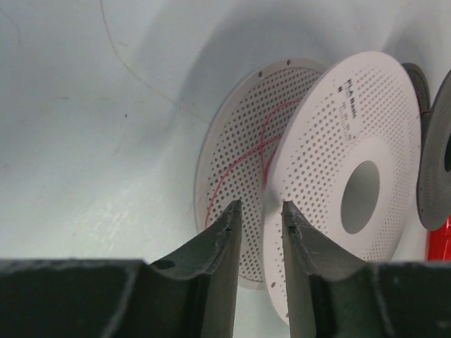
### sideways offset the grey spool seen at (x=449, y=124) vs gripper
Looks like 0.198 meters right.

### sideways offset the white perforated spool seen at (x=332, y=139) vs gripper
Looks like 0.041 meters right.

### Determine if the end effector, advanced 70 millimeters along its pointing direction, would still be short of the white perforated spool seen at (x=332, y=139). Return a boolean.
False

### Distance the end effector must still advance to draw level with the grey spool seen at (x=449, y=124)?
Roughly 0.161 meters.

